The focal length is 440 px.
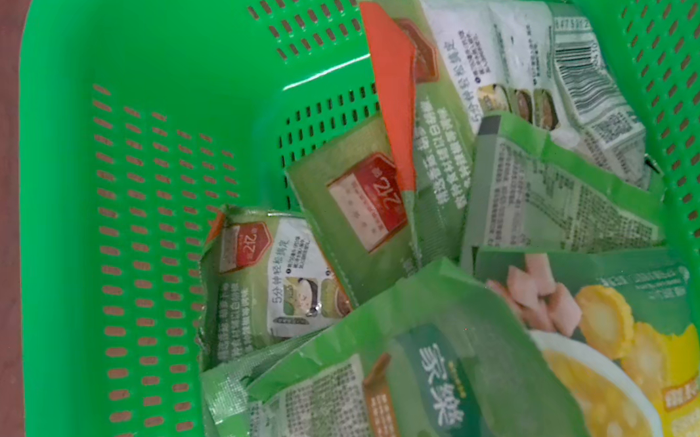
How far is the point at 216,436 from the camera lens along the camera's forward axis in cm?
19.3

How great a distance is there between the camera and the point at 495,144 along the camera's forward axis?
0.146 m

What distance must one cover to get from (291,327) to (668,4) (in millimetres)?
197

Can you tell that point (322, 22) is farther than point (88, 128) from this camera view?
Yes

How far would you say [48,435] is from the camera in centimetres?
16.1

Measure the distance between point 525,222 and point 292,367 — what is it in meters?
0.094

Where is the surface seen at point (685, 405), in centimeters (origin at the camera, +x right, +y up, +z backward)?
(12.2, -6.4, -13.4)

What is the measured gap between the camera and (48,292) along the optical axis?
0.178 m

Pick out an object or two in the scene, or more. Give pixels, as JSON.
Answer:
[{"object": "condiment packets", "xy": [442, 277]}]

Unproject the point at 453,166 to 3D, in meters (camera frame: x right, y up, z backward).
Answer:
(0.036, 0.016, -0.150)

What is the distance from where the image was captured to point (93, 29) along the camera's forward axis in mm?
213

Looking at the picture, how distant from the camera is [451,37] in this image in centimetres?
16.1

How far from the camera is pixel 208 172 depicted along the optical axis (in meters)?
0.245

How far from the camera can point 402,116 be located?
150mm

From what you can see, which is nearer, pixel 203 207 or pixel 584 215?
pixel 584 215

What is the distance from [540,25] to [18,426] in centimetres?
35.6

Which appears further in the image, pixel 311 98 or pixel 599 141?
pixel 311 98

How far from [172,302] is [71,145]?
2.60 inches
